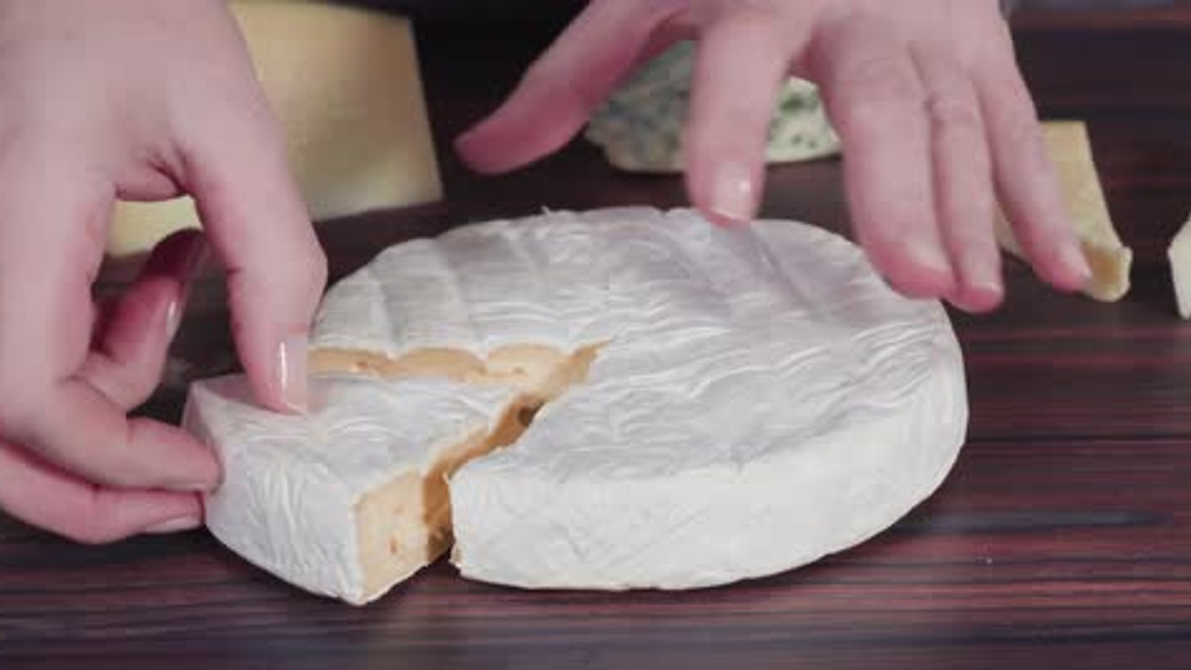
Between the triangular cheese piece @ (346,474) and the yellow cheese slice @ (1083,212), the one that comes first in depth is the triangular cheese piece.
The yellow cheese slice @ (1083,212) has a width of 1.3 in.
